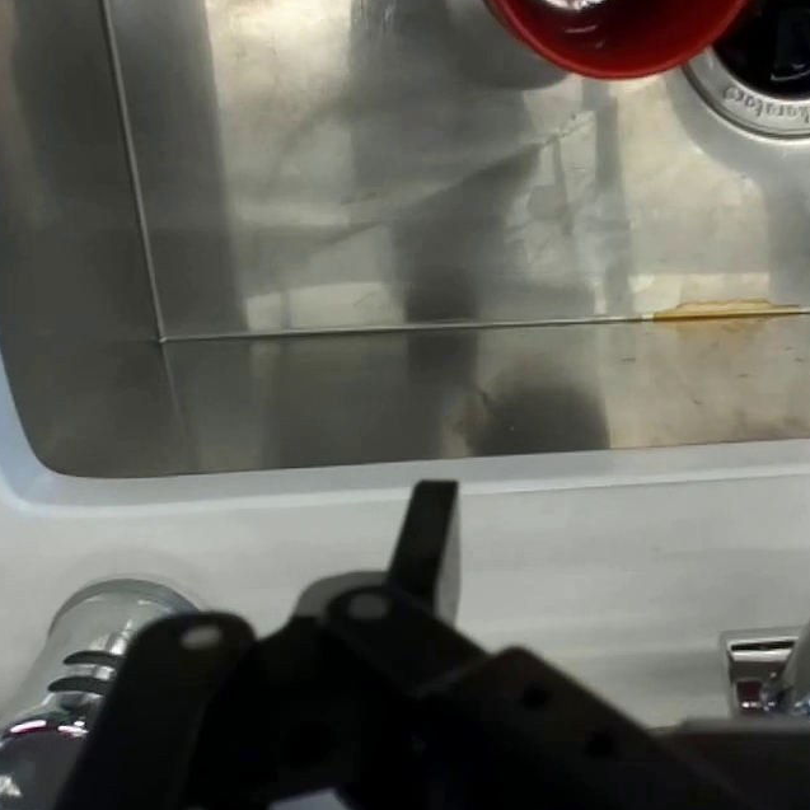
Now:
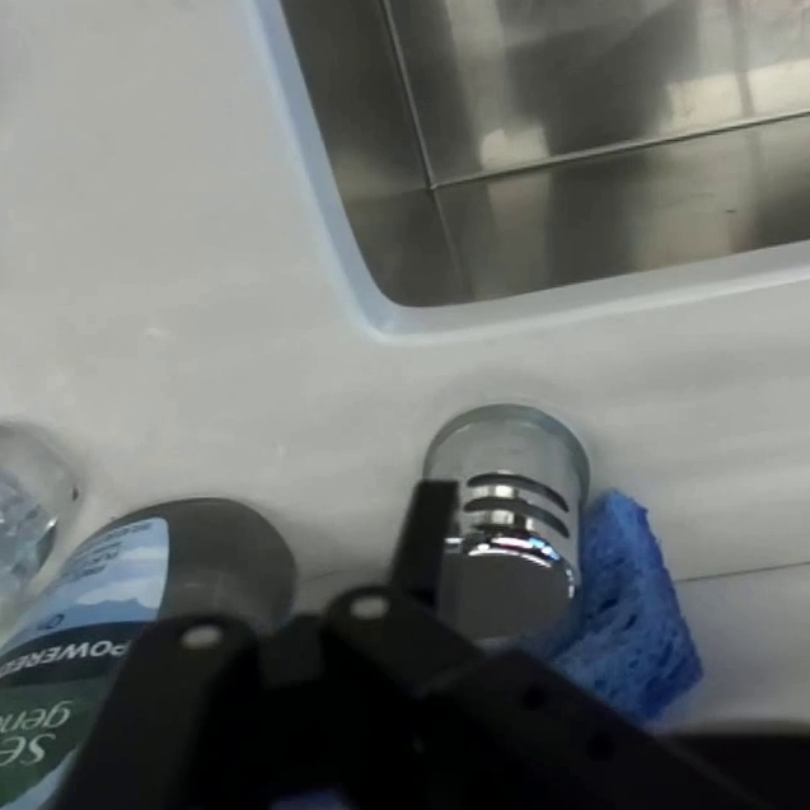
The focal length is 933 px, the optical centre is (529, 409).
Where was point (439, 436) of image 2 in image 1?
[67, 604]
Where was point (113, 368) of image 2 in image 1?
out of view
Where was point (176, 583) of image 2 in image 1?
out of view
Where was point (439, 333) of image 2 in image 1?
[80, 508]
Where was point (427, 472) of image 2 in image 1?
[47, 639]
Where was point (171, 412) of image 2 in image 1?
out of view
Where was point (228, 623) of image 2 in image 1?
on the gripper
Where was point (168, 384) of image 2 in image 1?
out of view
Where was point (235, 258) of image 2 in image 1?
out of view
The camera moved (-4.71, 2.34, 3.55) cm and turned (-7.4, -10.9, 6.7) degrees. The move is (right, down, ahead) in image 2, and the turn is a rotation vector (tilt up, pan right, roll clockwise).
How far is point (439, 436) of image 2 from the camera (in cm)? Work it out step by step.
Same point in image 1: (67, 604)
Lens distortion: small
With the camera's turn undone = (67, 604) rotated by (7.4, 10.9, -6.7) degrees = (294, 510)
Parallax in x = 294 - 439 = -145 px
Pixels from centre = 294 - 529 = -235 px
Depth = (focal length × move right - pixels from centre × move ahead) / parallax = (933 × (-4.71) - (-235) × 3.55) / (-145) = (-4394.43 - (-834.25)) / (-145) = -3560.18 / (-145) = 24.6 cm
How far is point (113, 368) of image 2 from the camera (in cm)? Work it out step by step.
Same point in image 1: out of view, so can't triangulate
Depth by eye ≈ 24.6 cm
